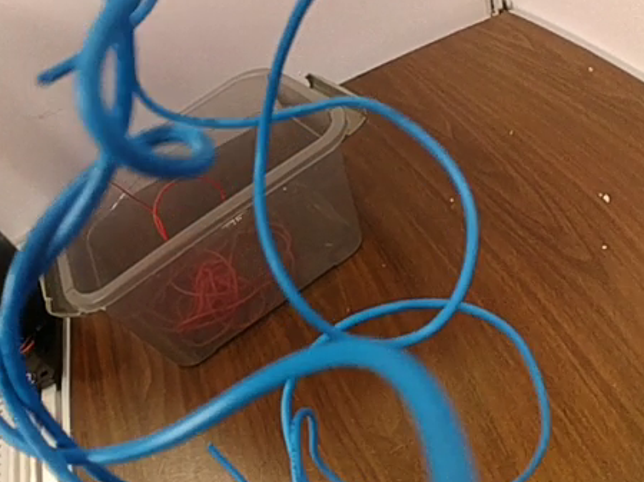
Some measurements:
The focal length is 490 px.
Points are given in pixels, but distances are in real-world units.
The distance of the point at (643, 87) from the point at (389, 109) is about 30.1cm.
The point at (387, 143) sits 51.2cm from the camera.
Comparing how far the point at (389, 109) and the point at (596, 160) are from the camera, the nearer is the point at (596, 160).
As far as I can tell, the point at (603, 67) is 48.8cm from the camera.
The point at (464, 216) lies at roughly 41.5cm from the camera.
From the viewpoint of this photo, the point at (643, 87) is 44.6cm away.
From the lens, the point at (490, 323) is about 34.0cm away.
